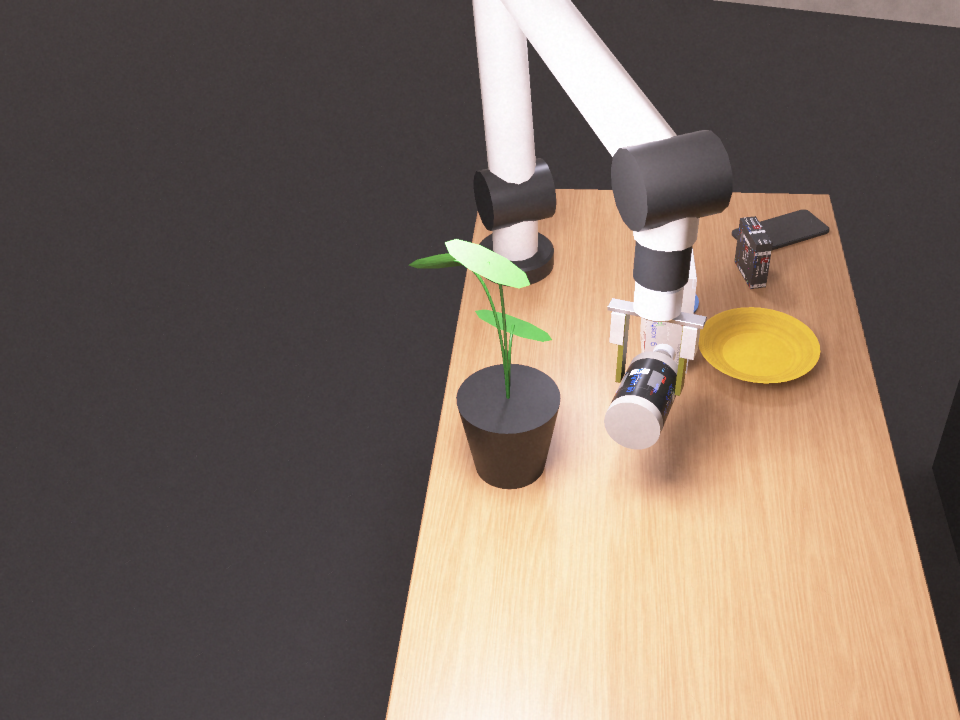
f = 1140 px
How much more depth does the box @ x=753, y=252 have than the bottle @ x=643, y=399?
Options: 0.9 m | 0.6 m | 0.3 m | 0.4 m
0.4 m
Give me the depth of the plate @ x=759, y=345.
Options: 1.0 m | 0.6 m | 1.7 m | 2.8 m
1.7 m
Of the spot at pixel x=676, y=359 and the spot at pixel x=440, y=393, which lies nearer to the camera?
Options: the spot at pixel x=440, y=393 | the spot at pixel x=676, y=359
the spot at pixel x=676, y=359
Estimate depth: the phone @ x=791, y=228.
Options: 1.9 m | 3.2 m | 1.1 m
1.9 m
